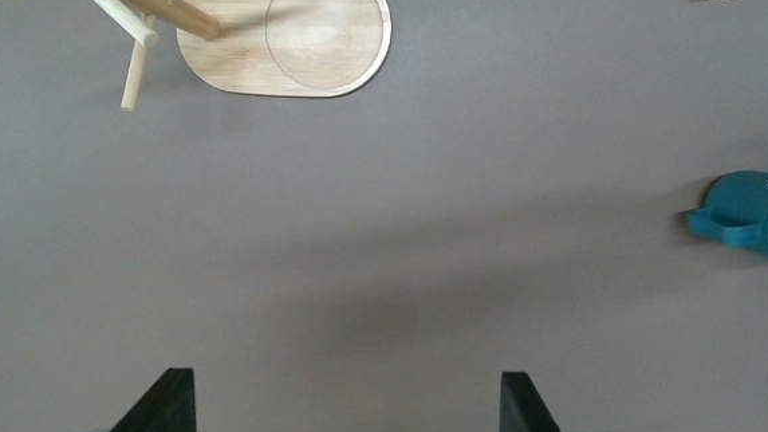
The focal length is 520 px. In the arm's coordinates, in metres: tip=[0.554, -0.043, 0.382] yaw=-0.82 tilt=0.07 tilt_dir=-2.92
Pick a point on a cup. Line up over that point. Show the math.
Cup: at (753, 220)
Going straight down, the gripper lands at: (386, 187)
Error right in the image ≈ 0.325 m
Error up in the image ≈ -0.018 m
Image right, in the arm's axes = (cos(yaw), sin(yaw)) = (cos(-0.82), sin(-0.82)) = (0.682, -0.731)
Image up, in the arm's axes = (-sin(yaw), cos(yaw)) = (0.731, 0.682)
Move = error right × image right + error up × image up = 0.325 × (0.682, -0.731) + (-0.018) × (0.731, 0.682) = (0.208, -0.250) m
Target = tip + move = (0.554, -0.043) + (0.208, -0.250) = (0.762, -0.293) m
Length of the move = √(0.208² + (-0.250)²) = 0.325 m
Lined up to begin with (within 0.02 m)? 0.325 ≥ 0.02, so no
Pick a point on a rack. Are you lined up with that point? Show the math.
Rack: at (299, 30)
Going straight down, the gripper lands at: (386, 187)
Error right in the image ≈ -0.085 m
Error up in the image ≈ 0.163 m
Image right, in the arm's axes = (cos(yaw), sin(yaw)) = (cos(-0.82), sin(-0.82)) = (0.682, -0.731)
Image up, in the arm's axes = (-sin(yaw), cos(yaw)) = (0.731, 0.682)
Move = error right × image right + error up × image up = -0.085 × (0.682, -0.731) + 0.163 × (0.731, 0.682) = (0.061, 0.173) m
Target = tip + move = (0.554, -0.043) + (0.061, 0.173) = (0.615, 0.130) m
Length of the move = √(0.061² + 0.173²) = 0.183 m
Lined up (within 0.02 m)? 0.183 ≥ 0.02, so no
